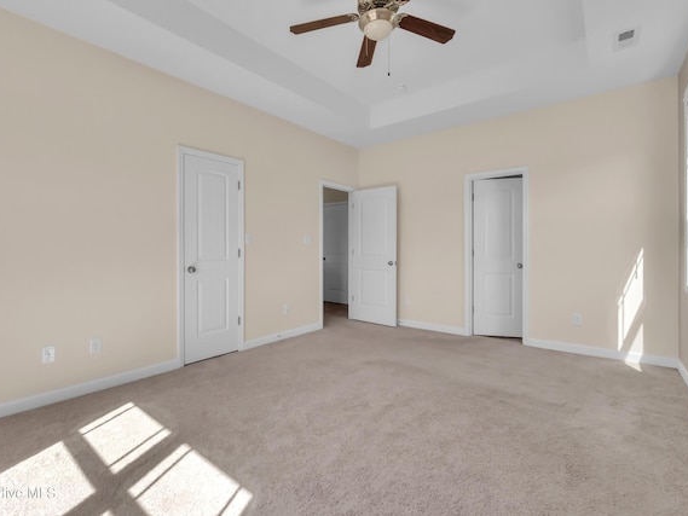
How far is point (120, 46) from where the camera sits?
2.80m

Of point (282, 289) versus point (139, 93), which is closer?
point (139, 93)

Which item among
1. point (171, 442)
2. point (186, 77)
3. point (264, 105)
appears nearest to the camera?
point (171, 442)

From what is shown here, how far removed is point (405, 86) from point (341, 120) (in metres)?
0.85

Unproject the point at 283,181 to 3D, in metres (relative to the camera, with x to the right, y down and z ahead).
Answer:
(-0.76, -0.96, 4.43)

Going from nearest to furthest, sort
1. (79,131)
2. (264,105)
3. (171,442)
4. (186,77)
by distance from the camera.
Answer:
(171,442) → (79,131) → (186,77) → (264,105)

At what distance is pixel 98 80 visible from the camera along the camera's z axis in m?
2.80

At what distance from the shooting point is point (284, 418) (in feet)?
7.73

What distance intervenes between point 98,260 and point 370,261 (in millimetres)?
3592

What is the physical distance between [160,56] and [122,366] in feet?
8.69

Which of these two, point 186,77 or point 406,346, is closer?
point 186,77

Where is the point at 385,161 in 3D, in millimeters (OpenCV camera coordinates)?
(624, -1477, 5425)

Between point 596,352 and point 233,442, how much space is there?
3.72 metres

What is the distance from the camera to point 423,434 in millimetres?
2170

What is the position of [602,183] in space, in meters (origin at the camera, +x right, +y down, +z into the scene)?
(2.69, -0.78, 3.75)

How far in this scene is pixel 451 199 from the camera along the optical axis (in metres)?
4.80

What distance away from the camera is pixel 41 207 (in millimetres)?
2517

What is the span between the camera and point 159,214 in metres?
3.18

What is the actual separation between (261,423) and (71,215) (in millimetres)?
2123

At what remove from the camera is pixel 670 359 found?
3.43 m

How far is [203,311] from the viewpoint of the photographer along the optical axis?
3571 mm

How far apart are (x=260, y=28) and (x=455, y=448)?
11.5 feet
